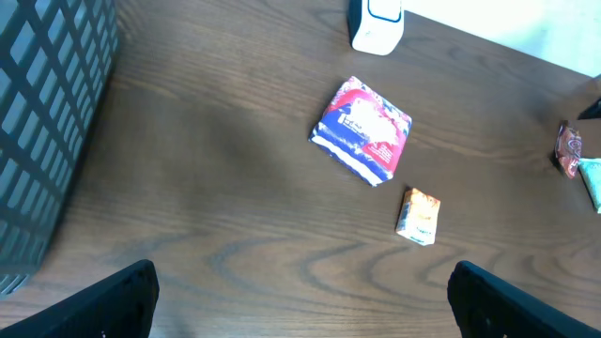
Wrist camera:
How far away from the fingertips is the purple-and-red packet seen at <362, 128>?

It's 39.2 cm.

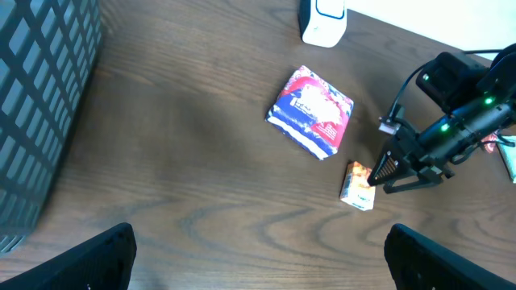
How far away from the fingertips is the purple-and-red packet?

It's 39.2 cm.

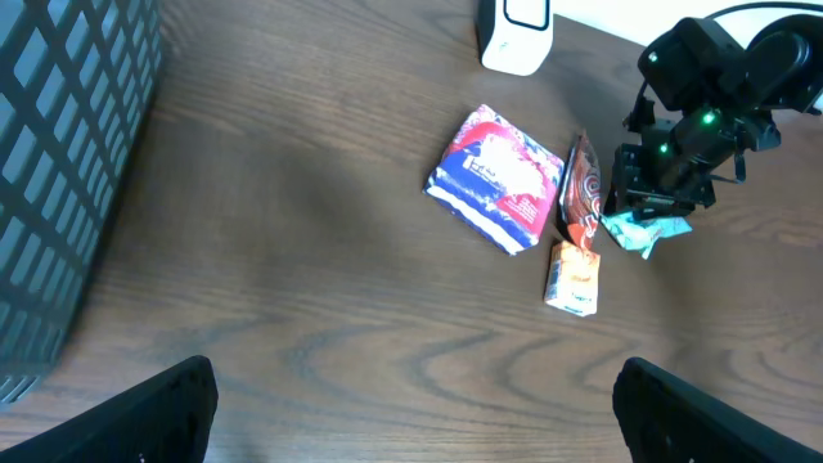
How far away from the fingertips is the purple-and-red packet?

It's 39.2 cm.

